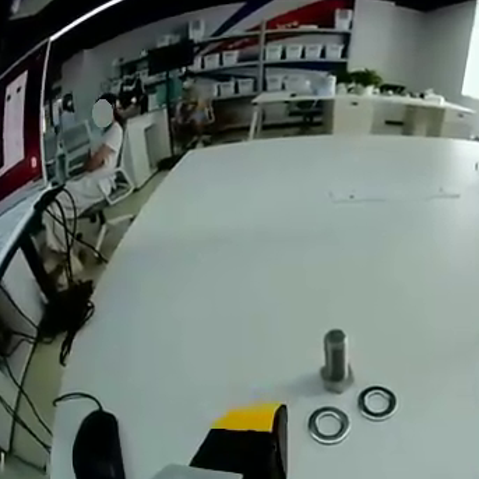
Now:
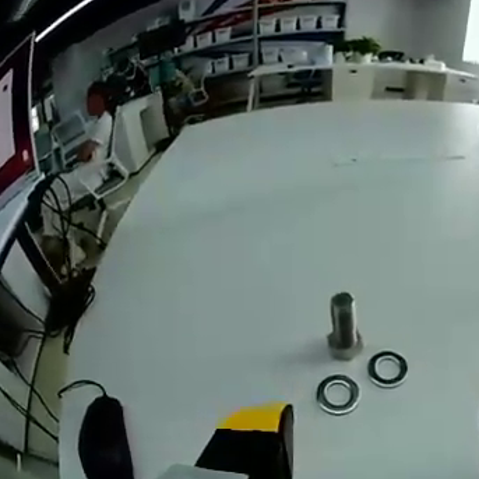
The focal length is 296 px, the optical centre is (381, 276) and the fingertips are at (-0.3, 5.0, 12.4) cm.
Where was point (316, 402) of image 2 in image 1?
[308, 431]
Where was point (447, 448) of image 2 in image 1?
[441, 476]
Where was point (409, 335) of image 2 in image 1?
[399, 371]
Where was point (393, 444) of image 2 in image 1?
[382, 473]
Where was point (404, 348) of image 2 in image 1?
[393, 383]
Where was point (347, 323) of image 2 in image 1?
[339, 358]
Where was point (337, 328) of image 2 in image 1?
[329, 362]
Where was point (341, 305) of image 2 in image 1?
[334, 341]
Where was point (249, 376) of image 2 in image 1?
[243, 403]
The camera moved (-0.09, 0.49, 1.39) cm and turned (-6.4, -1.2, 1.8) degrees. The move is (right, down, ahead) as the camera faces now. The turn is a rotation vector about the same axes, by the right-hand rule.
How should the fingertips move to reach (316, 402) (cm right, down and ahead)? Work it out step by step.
Match in image 1: (308, 431)
Lens distortion: too large to triangulate
Depth ~ 22.8 cm
Right of the camera ~ -5.5 cm
Down from the camera ~ 10.6 cm
From the fingertips = (right, down, depth) - fingertips = (-5.5, 10.6, 22.8) - (-0.3, 5.0, 12.4) = (-5.2, 5.6, 10.4) cm
Between the fingers? no
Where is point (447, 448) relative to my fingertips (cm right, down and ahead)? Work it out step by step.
Match in image 1: (441, 476)
Lens distortion: too large to triangulate
Depth ~ 20.5 cm
Right of the camera ~ 5.3 cm
Down from the camera ~ 13.9 cm
From the fingertips = (right, down, depth) - fingertips = (5.3, 13.9, 20.5) - (-0.3, 5.0, 12.4) = (5.6, 8.9, 8.1) cm
Between the fingers? no
